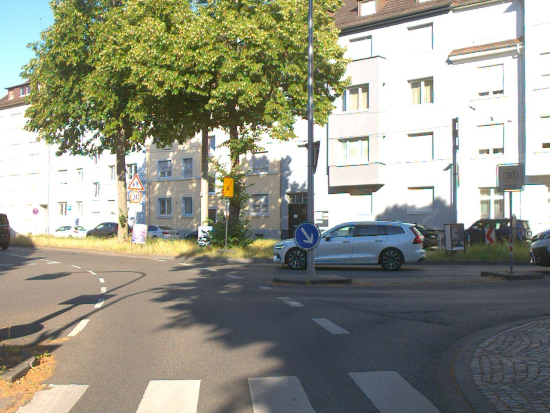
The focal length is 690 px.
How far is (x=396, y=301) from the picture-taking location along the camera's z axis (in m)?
12.7

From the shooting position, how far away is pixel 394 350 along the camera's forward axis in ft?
26.4

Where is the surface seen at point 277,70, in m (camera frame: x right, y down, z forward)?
(0.09, -5.32, 28.65)

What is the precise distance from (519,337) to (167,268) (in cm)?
1488

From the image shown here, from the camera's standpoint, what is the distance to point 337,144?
1772 inches

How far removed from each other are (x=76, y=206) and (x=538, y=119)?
1695 inches

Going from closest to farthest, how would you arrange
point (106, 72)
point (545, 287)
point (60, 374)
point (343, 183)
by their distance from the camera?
point (60, 374) → point (545, 287) → point (106, 72) → point (343, 183)

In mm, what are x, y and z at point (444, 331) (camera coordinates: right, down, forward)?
(2244, 1578, 9207)

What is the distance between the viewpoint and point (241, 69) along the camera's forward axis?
91.9 ft

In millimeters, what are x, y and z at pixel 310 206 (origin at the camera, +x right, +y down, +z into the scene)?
(2456, 38, 47909)

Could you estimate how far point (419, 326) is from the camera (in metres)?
9.80

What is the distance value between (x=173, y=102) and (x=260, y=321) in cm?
2107

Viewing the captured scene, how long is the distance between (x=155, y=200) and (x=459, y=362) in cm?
5182

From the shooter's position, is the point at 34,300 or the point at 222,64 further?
the point at 222,64

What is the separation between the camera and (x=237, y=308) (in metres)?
12.0

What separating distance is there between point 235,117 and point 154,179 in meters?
28.8

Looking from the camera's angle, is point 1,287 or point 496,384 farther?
point 1,287

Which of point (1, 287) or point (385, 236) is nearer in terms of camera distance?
point (1, 287)

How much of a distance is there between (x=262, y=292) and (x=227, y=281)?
3.43m

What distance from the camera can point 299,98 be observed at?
91.5 feet

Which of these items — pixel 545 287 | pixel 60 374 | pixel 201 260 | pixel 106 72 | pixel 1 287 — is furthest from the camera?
pixel 106 72

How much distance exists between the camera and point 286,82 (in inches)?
1311

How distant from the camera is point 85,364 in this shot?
7.42 meters
